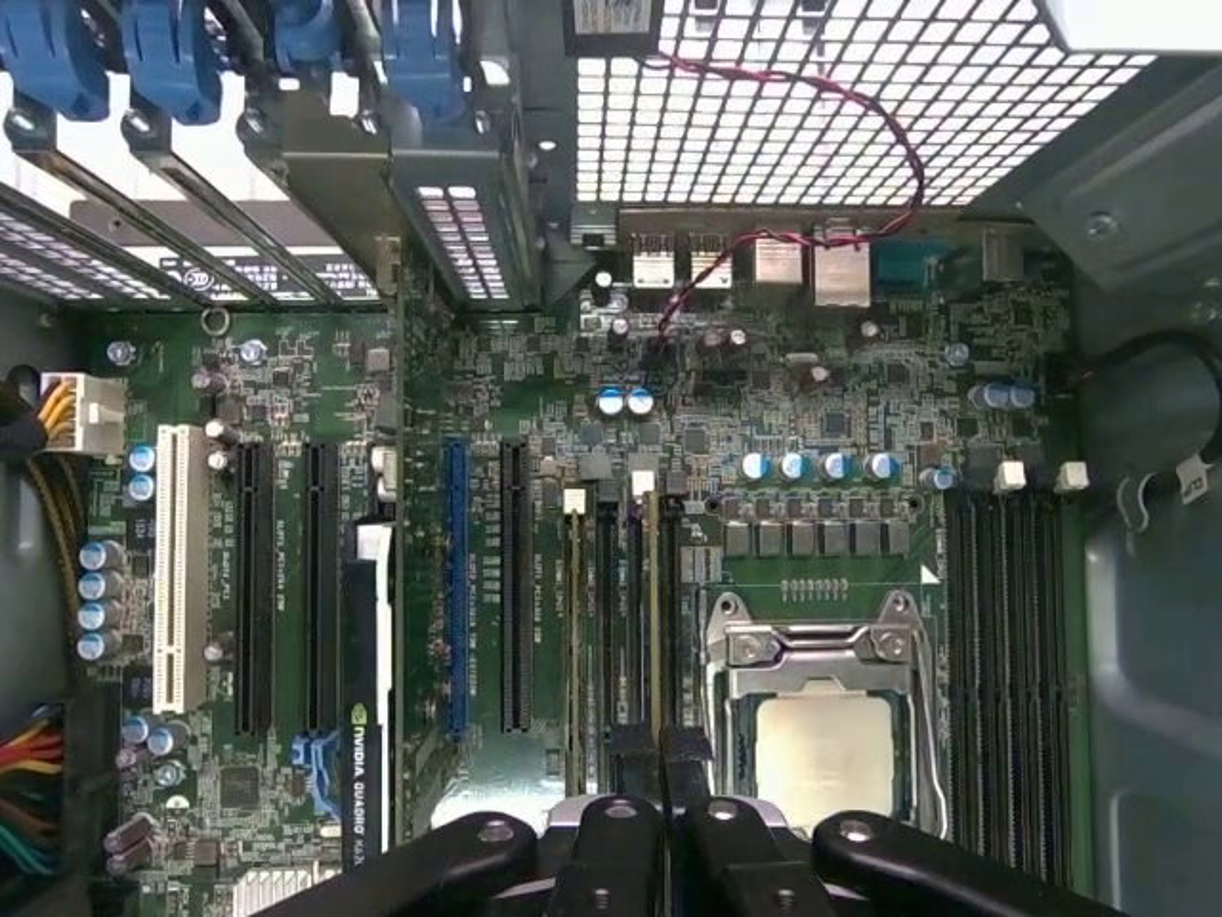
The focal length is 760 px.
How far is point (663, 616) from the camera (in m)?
0.240
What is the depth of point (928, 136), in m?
0.172
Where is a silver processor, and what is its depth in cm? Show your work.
Location: (823, 749)
Opposite edges: (755, 758), (892, 758)
Apparent span = 892 - 755 = 137 px
Real span ≈ 4.3 cm
Depth = focal length × real span / apparent span = 760 × 4.3 / 137 = 23.9 cm
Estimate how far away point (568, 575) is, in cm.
24.0
